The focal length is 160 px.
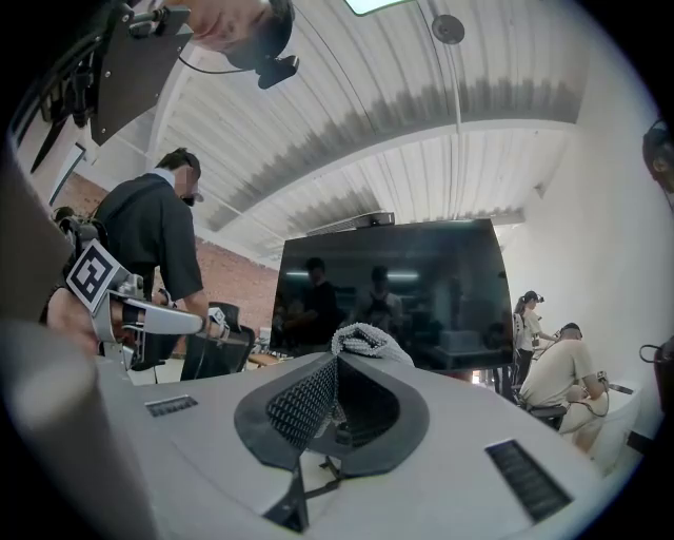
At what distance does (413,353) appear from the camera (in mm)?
673

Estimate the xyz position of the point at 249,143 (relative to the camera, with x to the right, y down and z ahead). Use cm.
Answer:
(-115.1, -163.7, 159.9)

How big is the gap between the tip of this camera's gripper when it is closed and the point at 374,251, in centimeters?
84.7

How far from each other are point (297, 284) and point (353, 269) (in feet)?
1.284

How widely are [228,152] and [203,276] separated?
2.909 meters

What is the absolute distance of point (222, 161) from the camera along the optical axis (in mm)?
1807

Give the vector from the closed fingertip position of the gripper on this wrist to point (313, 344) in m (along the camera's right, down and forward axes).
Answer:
(-0.133, 0.383, 0.764)

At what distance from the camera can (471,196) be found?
6.769 feet

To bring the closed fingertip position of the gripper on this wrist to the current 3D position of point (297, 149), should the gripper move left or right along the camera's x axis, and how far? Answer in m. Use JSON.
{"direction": "left", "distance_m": 0.503}

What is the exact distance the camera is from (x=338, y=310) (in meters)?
0.878

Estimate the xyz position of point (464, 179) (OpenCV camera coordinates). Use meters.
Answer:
(1.890, -1.327, 1.795)

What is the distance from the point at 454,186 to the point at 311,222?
267.0cm

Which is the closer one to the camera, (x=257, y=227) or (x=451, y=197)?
(x=451, y=197)

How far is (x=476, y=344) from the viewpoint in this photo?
57.1 centimetres

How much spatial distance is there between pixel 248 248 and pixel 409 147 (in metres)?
4.409

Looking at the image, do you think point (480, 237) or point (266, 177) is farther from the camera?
point (266, 177)

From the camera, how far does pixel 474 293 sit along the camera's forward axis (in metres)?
0.643

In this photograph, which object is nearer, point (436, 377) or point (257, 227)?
point (436, 377)

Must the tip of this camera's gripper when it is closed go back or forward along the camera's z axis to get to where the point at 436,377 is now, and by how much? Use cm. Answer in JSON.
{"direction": "back", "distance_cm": 3.9}

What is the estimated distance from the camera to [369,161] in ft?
6.010

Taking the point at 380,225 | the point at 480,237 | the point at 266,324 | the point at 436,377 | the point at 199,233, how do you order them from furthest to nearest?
the point at 266,324 > the point at 199,233 > the point at 380,225 > the point at 480,237 > the point at 436,377

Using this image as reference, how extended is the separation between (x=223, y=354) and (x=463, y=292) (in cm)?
149.7

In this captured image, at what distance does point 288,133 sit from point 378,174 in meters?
1.299

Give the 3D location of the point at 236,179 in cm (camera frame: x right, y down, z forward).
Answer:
(-166.8, -148.1, 216.9)

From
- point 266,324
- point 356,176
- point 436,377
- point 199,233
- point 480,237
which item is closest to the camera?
point 436,377

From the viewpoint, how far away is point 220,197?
2520 millimetres

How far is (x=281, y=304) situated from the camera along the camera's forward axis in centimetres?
104.4
